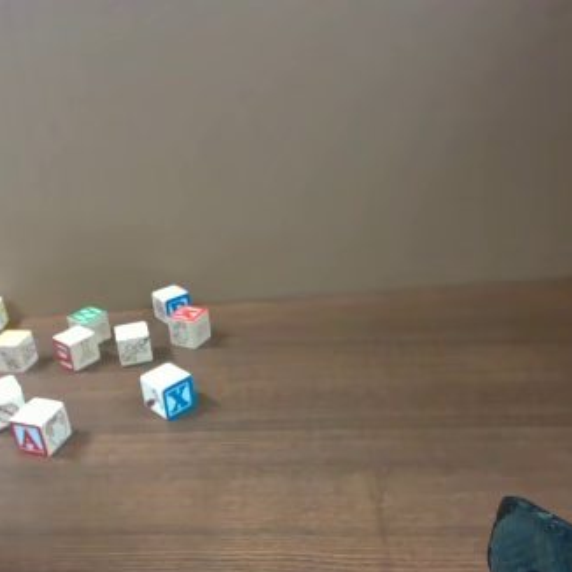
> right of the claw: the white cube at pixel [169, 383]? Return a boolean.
false
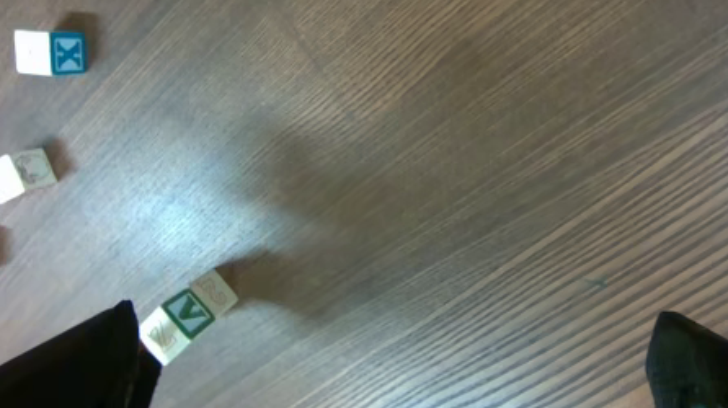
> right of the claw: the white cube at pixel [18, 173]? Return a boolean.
false
